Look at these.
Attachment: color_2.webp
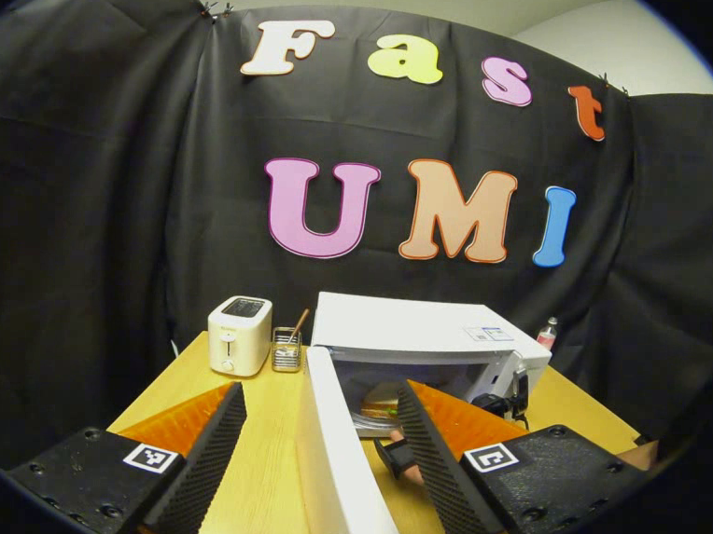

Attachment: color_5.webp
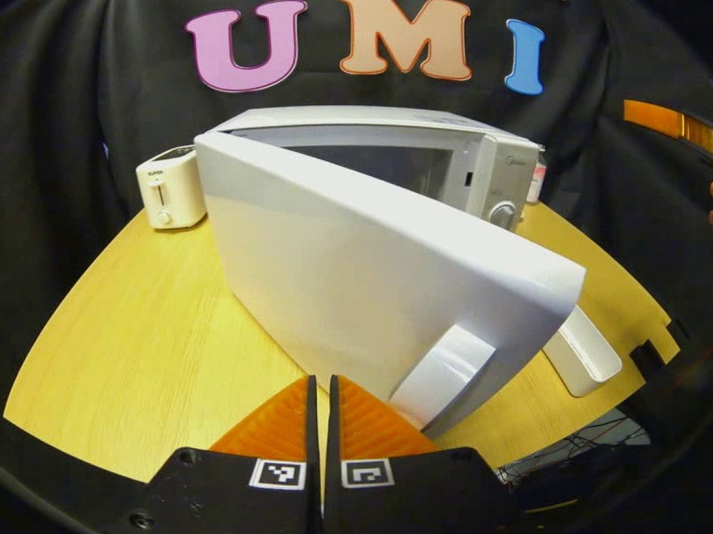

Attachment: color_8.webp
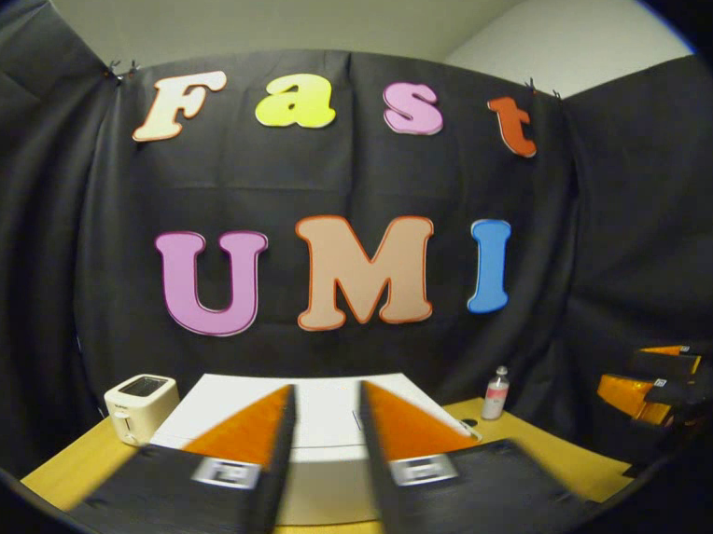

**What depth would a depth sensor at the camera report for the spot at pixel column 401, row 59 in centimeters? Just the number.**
80.9

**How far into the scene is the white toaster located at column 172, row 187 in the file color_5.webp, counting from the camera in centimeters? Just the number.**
46.3

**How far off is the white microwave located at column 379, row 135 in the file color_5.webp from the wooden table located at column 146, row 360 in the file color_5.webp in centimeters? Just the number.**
40.2

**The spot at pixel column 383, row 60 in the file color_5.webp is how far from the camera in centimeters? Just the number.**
55.4

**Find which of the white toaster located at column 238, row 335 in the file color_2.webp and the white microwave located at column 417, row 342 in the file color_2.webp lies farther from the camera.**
white toaster

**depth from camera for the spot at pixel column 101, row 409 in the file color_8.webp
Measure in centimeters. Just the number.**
55.2

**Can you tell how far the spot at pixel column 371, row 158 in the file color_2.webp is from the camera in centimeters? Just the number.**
76.7

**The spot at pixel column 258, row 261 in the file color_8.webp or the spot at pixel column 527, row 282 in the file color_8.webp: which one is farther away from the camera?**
spot at pixel column 527, row 282 in the file color_8.webp

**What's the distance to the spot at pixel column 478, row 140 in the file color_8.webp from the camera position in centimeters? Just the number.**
82.2

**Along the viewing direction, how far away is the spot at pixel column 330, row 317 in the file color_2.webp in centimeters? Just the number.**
50.6

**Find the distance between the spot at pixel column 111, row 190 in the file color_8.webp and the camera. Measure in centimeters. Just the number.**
61.4

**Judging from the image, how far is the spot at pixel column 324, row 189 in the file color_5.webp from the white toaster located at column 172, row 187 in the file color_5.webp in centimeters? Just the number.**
47.1

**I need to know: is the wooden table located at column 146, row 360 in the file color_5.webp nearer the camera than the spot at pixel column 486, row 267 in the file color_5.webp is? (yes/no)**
No.

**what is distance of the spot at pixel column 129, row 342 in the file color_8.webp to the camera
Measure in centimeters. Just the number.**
62.4

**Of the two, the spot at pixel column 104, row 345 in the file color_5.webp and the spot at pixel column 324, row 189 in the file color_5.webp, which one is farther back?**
spot at pixel column 104, row 345 in the file color_5.webp

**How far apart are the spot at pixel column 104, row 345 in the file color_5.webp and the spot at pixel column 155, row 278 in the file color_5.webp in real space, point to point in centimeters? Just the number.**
15.9

